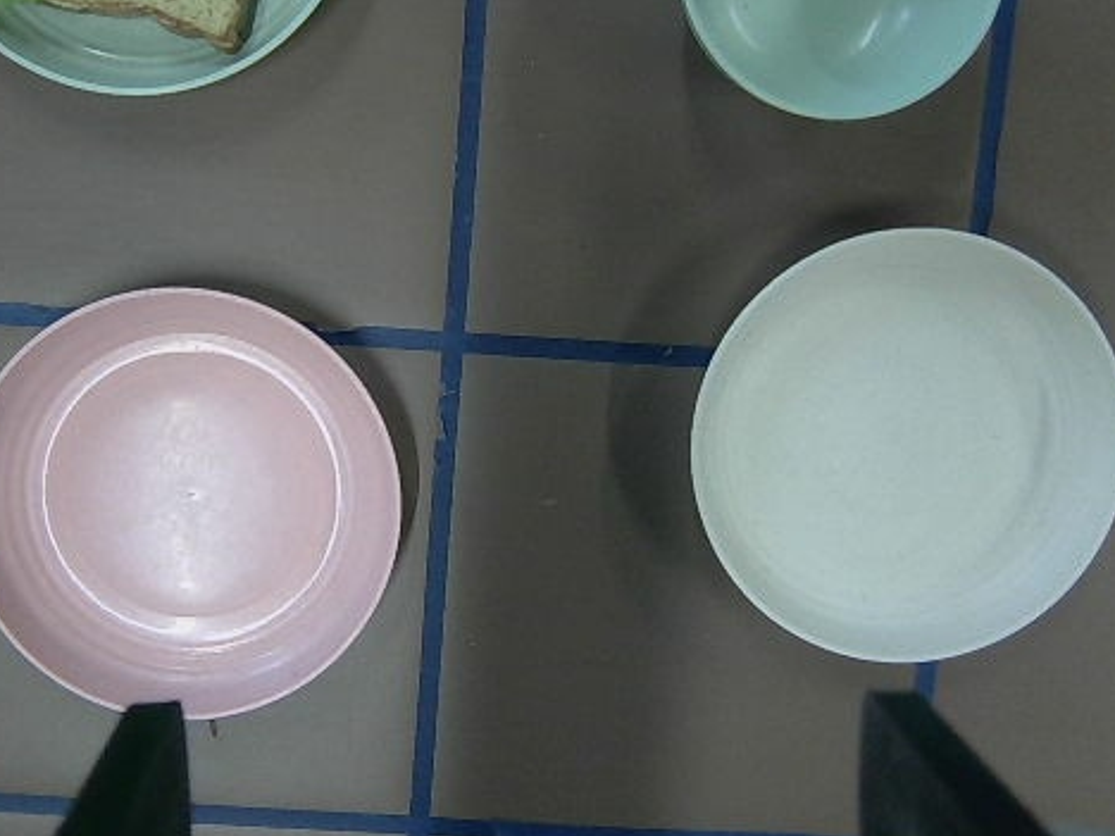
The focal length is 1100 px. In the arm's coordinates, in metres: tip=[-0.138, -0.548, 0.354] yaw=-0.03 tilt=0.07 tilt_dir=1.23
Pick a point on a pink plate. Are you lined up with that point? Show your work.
Pink plate: pixel (177, 475)
Going straight down, the gripper lands at: (447, 410)
Gap right in the picture ≈ -0.129 m
Gap up in the picture ≈ -0.029 m
Picture right, in the arm's axes = (cos(yaw), sin(yaw)) = (cos(-0.03), sin(-0.03)) = (1.000, -0.030)
Picture up, in the arm's axes = (-sin(yaw), cos(yaw)) = (0.030, 1.000)
Move = gap right × picture right + gap up × picture up = -0.129 × (1.000, -0.030) + (-0.029) × (0.030, 1.000) = (-0.130, -0.025) m
New position = tip + move = (-0.138, -0.548) + (-0.130, -0.025) = (-0.268, -0.573) m
Length of the move = √((-0.130)² + (-0.025)²) = 0.132 m
Lined up (within 0.02 m)? 0.132 ≥ 0.02, so no
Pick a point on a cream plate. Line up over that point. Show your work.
Cream plate: pixel (908, 451)
Going straight down, the gripper lands at: (447, 410)
Gap right in the picture ≈ 0.218 m
Gap up in the picture ≈ -0.023 m
Picture right, in the arm's axes = (cos(yaw), sin(yaw)) = (cos(-0.03), sin(-0.03)) = (1.000, -0.030)
Picture up, in the arm's axes = (-sin(yaw), cos(yaw)) = (0.030, 1.000)
Move = gap right × picture right + gap up × picture up = 0.218 × (1.000, -0.030) + (-0.023) × (0.030, 1.000) = (0.217, -0.030) m
New position = tip + move = (-0.138, -0.548) + (0.217, -0.030) = (0.079, -0.578) m
Length of the move = √(0.217² + (-0.030)²) = 0.219 m
Lined up to begin with (within 0.02 m)? 0.219 ≥ 0.02, so no
